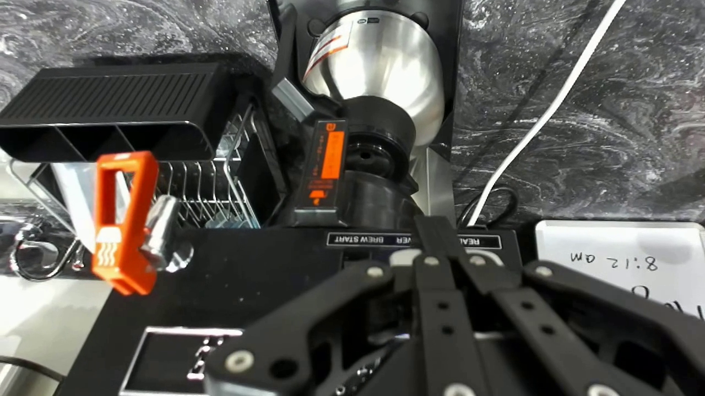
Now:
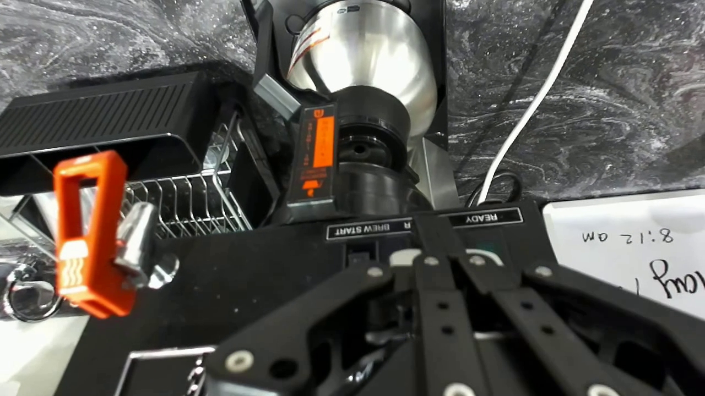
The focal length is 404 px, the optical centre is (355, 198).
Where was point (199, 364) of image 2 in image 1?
[206, 343]
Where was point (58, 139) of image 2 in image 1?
[82, 115]
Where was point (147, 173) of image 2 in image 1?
[161, 154]
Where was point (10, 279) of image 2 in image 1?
[18, 238]
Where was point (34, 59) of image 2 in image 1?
[64, 32]
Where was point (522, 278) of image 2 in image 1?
on the gripper
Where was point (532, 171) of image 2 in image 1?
[529, 188]
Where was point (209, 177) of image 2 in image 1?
[219, 162]
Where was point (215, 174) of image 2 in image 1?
[226, 162]
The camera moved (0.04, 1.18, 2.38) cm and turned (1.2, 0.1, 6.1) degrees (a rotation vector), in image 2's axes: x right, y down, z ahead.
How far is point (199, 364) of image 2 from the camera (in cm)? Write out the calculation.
Match in image 1: (206, 343)
Lens distortion: small
Without the rotation = (206, 343) rotated by (-1.2, -0.1, -6.1) degrees = (221, 368)
Shift in x = 221 - 199 = 22 px
Pixels from centre = 221 - 355 = -134 px
Depth = (focal length * move right - pixels from centre * move ahead) / shift = (404 * 0.04 - (-134) * 2.38) / 22 = (16.16 - (-318.92)) / 22 = 335.08 / 22 = 15.2 cm
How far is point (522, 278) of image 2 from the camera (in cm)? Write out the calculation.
Match in image 1: it moves with the camera, so can't triangulate
Depth ~ 12.3 cm
